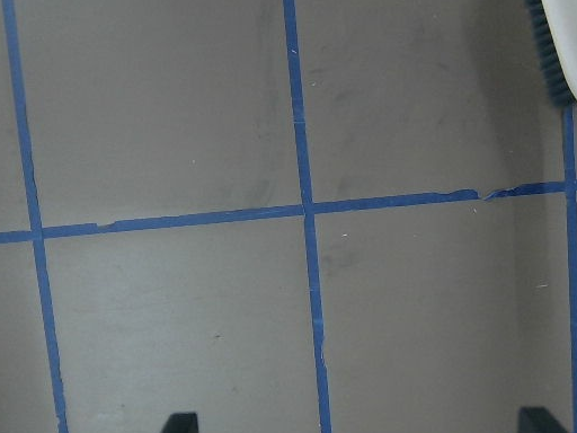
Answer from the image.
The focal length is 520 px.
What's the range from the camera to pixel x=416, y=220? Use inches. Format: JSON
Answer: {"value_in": 18.5}
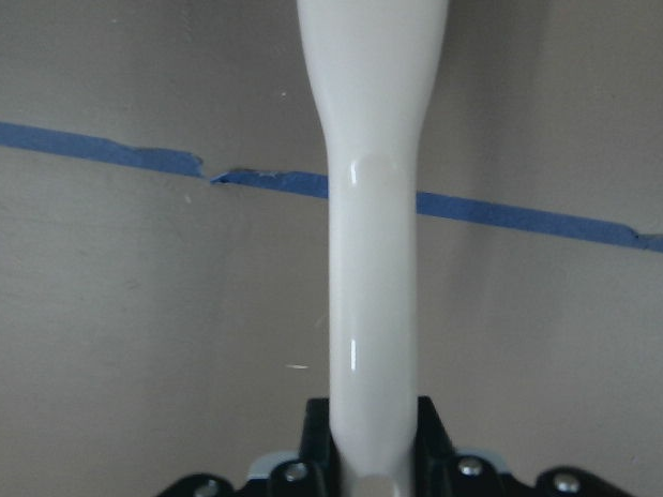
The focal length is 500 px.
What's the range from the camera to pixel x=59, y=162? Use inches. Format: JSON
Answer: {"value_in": 8.4}
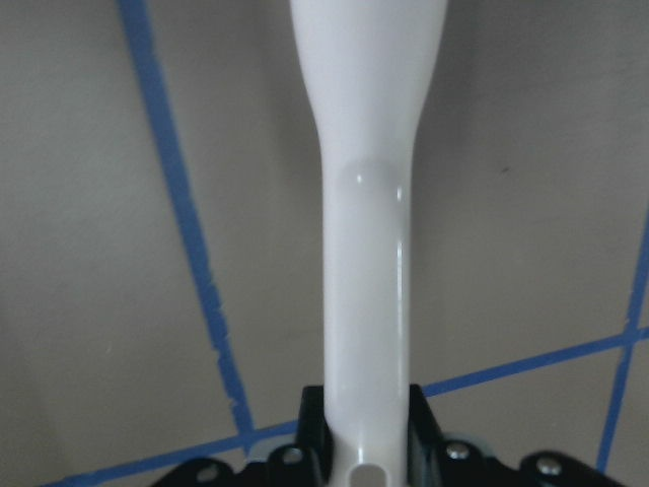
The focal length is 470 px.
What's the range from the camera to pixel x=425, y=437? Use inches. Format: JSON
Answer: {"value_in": 4.9}
